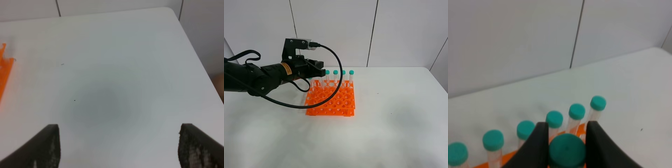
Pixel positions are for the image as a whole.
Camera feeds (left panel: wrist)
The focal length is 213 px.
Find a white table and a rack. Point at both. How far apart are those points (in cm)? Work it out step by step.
White table: at (105, 70), depth ~ 52.4 cm
Rack: at (4, 70), depth ~ 51.7 cm
Gap in the image plane ~ 24.1 cm
Depth gap = 52.4 - 51.7 = 0.7 cm
Straight-line distance = sqrt(gap in the image plane**2 + depth gap**2) = sqrt(24.1**2 + 0.7**2) = 24.1 cm
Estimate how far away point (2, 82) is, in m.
0.496
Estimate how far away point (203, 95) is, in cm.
46.3
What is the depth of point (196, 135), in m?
0.100
